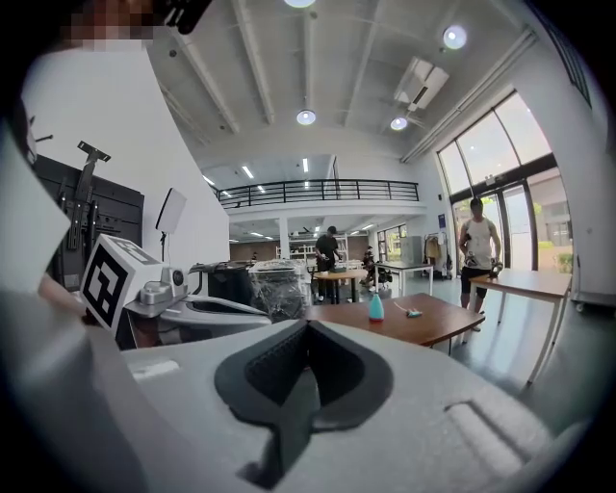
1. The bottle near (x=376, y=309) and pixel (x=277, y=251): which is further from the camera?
pixel (x=277, y=251)
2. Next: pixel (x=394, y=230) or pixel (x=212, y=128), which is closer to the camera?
pixel (x=212, y=128)
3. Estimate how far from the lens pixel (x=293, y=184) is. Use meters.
4.63
